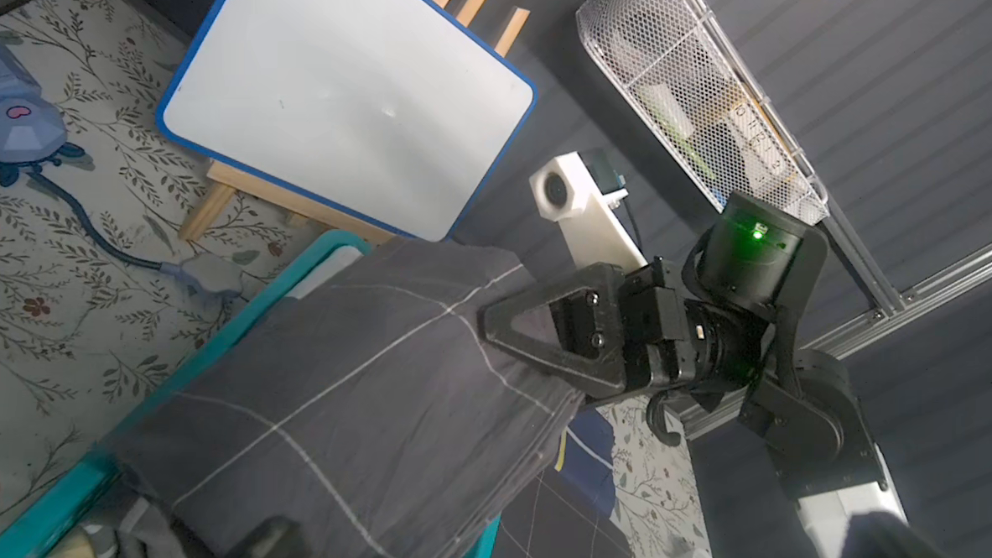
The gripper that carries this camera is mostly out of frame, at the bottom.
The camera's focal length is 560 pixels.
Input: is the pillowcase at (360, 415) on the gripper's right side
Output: nope
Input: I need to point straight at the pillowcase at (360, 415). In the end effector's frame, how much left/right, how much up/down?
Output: 3.5 inches left, 3.5 inches down
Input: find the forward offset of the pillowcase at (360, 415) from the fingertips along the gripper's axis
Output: 4.6 inches
